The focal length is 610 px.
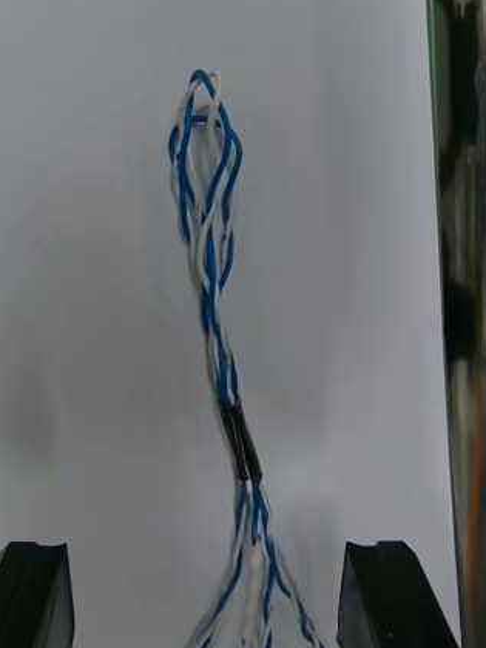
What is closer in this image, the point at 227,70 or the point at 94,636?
the point at 227,70

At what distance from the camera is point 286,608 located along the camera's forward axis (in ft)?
0.465

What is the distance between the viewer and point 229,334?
12.1 cm

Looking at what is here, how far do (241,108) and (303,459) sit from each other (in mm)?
72

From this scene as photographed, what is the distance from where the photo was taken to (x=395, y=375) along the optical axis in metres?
0.127

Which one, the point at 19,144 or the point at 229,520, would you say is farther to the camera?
the point at 229,520

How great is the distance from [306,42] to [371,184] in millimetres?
29

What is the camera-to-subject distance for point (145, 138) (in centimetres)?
10.7

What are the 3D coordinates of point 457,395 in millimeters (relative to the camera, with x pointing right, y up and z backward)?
(44, -14, -130)

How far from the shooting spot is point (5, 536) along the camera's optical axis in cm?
12.9

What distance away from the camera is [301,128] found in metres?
0.110

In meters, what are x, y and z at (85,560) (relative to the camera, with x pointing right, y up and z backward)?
(-0.034, -0.050, -0.133)

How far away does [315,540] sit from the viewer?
5.41 inches

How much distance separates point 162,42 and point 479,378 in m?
0.089

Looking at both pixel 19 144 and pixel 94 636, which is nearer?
pixel 19 144

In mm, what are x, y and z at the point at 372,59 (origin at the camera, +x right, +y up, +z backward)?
(23, 48, -107)

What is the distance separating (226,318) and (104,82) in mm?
49

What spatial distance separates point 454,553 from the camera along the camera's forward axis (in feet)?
0.466

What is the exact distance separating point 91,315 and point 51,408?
0.069ft

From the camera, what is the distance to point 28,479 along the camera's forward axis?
0.413 ft

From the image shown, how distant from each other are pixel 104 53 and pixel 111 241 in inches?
1.33
